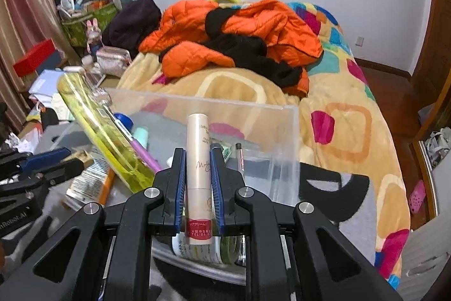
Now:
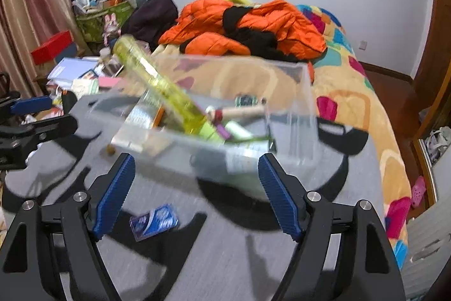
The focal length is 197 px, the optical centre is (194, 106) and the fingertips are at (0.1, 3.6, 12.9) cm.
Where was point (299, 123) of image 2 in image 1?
[283, 176]
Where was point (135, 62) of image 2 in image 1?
[78, 107]
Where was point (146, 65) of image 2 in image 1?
[89, 113]
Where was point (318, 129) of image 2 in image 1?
[307, 184]
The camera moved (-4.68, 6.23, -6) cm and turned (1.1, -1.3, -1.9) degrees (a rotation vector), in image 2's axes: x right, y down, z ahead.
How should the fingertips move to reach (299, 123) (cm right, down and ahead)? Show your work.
In image 1: (283, 176)
Lens distortion: too large to triangulate
Depth ≈ 23.9 cm
Right of the camera ≈ 14.1 cm
Down from the camera ≈ 2.3 cm
From the fingertips = (right, down, depth) - fingertips = (14.1, 2.3, 23.9) - (0.1, 3.6, 12.9) = (14.0, -1.3, 11.0) cm
Between the fingers? no
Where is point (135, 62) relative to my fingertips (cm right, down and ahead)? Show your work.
In image 1: (78, 107)
Lens distortion: too large to triangulate
Depth ≈ 25.4 cm
Right of the camera ≈ -8.1 cm
Down from the camera ≈ -6.0 cm
From the fingertips = (right, down, depth) - fingertips = (-8.1, -6.0, 25.4) - (0.1, 3.6, 12.9) = (-8.2, -9.6, 12.5) cm
Between the fingers? no
